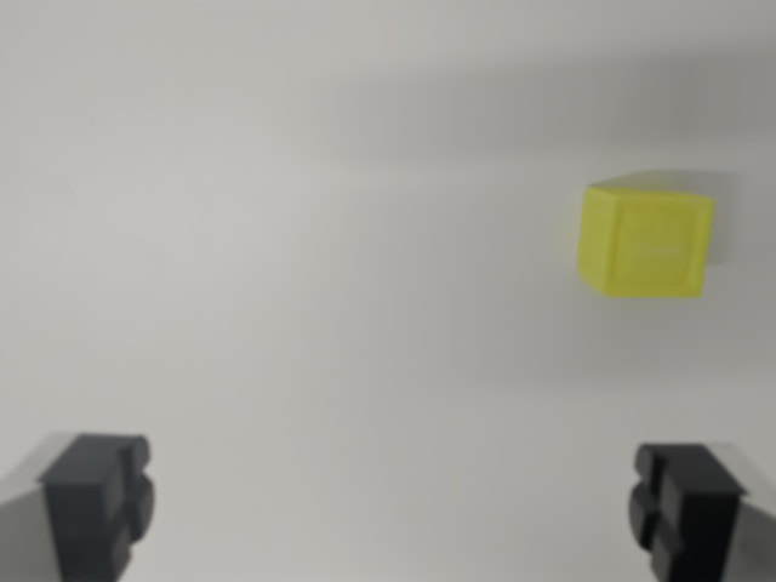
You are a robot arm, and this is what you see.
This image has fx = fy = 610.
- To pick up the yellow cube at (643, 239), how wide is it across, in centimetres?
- ~6.8 centimetres
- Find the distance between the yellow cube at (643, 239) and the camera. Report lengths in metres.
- ~0.329 metres
